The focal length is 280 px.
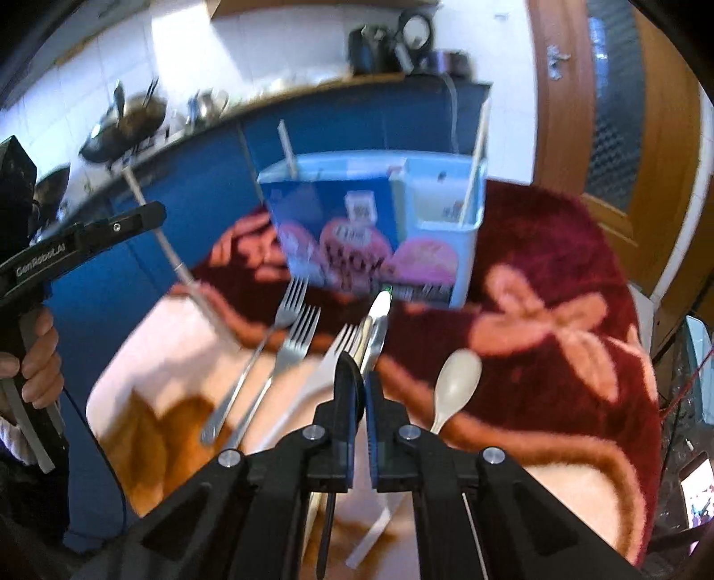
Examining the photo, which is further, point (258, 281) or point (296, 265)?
point (258, 281)

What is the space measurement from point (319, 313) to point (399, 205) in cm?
11.9

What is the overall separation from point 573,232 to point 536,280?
13.1 centimetres

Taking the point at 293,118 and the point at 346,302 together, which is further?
the point at 293,118

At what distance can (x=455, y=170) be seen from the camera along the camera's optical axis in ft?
0.647

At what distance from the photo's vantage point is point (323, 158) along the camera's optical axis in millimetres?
241

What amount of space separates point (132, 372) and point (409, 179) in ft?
1.187

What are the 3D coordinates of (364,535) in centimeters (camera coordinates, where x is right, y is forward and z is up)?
(0.4, 11.7, -12.9)

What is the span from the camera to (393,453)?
74 millimetres

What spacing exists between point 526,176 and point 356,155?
139.8cm

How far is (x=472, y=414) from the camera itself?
0.523 feet

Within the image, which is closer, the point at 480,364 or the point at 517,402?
the point at 517,402

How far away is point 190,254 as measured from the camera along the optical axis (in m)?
0.633

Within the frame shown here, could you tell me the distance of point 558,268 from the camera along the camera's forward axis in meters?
0.233

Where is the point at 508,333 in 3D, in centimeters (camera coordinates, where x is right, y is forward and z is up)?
(12.0, 19.4, -1.9)

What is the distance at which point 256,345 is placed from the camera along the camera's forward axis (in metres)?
0.230

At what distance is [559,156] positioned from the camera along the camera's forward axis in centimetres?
88.6
